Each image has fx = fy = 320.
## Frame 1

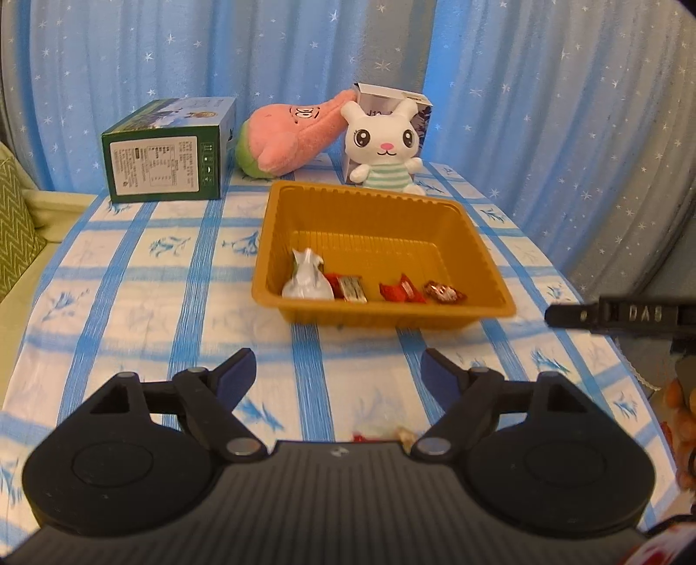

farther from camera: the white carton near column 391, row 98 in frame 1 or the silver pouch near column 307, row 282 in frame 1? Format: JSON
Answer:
{"estimate": "white carton"}
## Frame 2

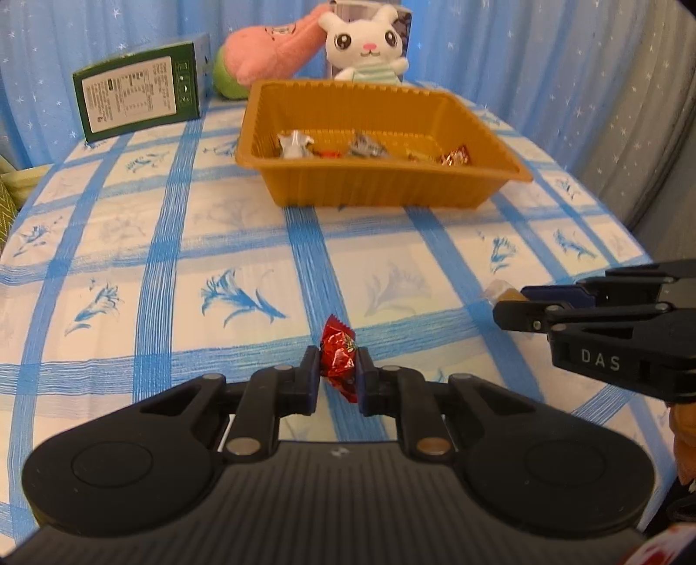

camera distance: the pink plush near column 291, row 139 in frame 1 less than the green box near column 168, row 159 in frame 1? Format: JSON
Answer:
{"estimate": false}
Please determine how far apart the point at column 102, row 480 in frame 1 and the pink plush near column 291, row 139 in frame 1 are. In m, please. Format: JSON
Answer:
{"estimate_m": 0.550}
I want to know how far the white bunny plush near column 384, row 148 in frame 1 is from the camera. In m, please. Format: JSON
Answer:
{"estimate_m": 0.485}
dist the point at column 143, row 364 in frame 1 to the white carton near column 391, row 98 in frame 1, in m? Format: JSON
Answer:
{"estimate_m": 0.541}
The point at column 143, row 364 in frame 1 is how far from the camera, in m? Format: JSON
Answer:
{"estimate_m": 0.267}
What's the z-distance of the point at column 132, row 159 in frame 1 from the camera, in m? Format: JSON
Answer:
{"estimate_m": 0.416}
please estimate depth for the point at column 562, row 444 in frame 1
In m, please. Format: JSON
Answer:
{"estimate_m": 0.051}
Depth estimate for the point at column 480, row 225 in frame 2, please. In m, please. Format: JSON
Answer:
{"estimate_m": 0.309}
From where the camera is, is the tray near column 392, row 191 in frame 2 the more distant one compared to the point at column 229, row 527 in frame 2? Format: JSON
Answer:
{"estimate": true}
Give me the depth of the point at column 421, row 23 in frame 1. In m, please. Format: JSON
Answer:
{"estimate_m": 0.553}
